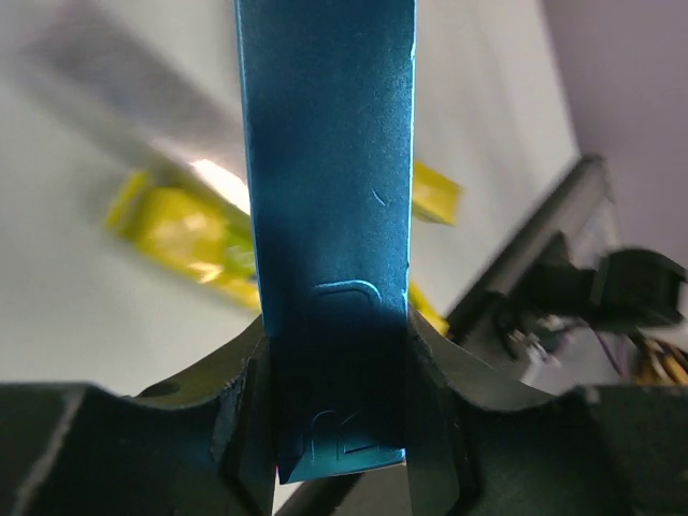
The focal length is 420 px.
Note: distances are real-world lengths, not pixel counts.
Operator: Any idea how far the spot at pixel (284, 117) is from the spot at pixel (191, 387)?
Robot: 5.7 cm
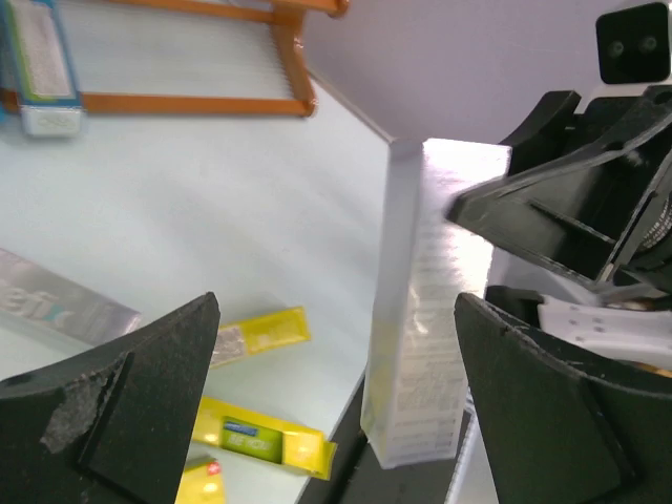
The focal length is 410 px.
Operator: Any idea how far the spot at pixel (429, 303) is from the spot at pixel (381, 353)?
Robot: 4.1 cm
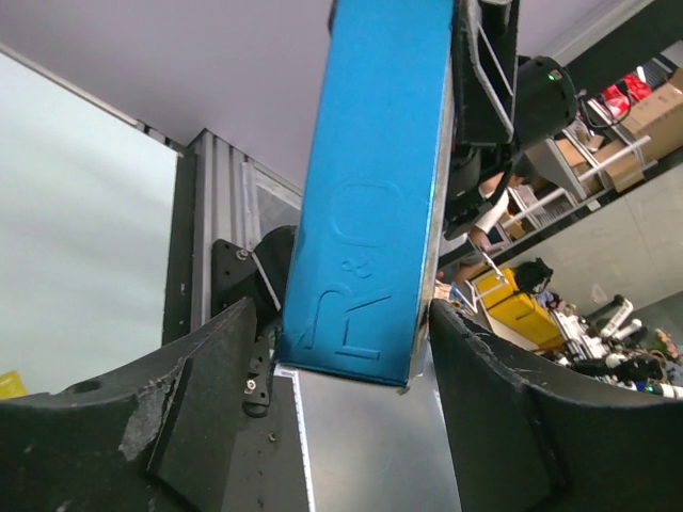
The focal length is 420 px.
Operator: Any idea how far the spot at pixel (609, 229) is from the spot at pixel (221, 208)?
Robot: 450.4 cm
